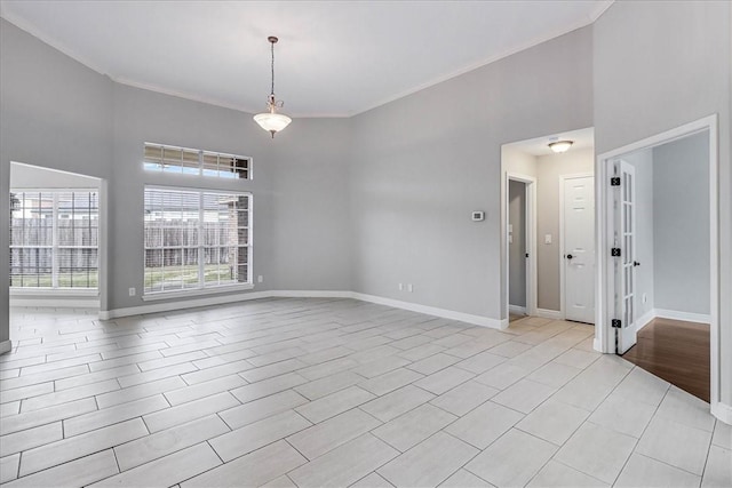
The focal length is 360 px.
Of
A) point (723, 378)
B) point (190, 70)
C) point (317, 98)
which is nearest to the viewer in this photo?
point (723, 378)

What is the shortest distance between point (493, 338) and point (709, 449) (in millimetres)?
2376

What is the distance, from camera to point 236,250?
714 centimetres

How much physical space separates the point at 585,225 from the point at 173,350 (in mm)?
5747

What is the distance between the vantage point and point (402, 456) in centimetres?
216

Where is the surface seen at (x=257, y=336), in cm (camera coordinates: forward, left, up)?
(466, 140, -120)

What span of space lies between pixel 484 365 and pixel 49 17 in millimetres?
6054

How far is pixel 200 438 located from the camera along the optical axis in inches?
92.3

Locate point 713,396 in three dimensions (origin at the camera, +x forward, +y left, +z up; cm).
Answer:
(262, -253, -111)

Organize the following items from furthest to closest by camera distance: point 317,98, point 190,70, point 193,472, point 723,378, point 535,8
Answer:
point 317,98
point 190,70
point 535,8
point 723,378
point 193,472

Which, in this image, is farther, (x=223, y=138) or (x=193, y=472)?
(x=223, y=138)

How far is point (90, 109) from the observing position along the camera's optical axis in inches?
205

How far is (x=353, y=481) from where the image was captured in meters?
1.93

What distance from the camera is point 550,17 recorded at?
4035 mm

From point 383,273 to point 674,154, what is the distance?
496cm

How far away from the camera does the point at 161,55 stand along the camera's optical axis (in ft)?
15.9

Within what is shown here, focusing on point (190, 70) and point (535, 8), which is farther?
point (190, 70)

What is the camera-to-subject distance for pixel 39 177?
22.0 feet

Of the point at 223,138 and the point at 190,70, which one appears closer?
the point at 190,70

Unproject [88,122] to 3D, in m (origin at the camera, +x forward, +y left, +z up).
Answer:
(5.16, 3.98, 1.74)

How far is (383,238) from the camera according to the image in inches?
261

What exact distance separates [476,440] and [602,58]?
4.08m

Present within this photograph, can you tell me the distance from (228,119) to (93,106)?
6.95 ft
